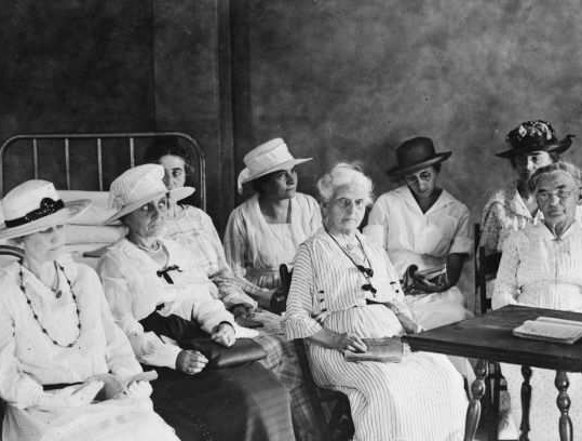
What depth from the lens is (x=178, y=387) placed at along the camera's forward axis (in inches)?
191

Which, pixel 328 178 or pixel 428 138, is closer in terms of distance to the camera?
pixel 328 178

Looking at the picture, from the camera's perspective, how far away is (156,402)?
4838 mm

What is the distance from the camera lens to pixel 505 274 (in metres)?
5.68

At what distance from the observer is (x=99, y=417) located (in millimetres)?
4281

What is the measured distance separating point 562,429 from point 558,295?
1538 mm

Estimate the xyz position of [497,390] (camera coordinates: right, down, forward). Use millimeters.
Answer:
(961, 792, 5387)

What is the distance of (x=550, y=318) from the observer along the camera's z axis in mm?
4417

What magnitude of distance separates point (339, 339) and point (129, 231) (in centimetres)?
106

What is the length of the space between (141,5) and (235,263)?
2293 mm

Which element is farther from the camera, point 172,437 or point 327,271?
point 327,271

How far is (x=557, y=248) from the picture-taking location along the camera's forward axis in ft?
18.4

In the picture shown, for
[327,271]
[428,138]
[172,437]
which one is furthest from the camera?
[428,138]

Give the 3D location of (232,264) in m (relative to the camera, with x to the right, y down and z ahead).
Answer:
(-0.35, 0.26, 6.92)

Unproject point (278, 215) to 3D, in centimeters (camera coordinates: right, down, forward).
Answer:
(-8, -3, 693)

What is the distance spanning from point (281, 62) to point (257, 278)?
2002 millimetres

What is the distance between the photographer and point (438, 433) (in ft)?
16.4

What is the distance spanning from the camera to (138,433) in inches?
166

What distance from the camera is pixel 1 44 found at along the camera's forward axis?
844 cm

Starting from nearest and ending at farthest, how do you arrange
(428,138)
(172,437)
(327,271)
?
(172,437)
(327,271)
(428,138)

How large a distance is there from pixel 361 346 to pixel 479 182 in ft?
10.6

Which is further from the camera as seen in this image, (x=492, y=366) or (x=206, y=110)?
(x=206, y=110)

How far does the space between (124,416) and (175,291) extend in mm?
1004
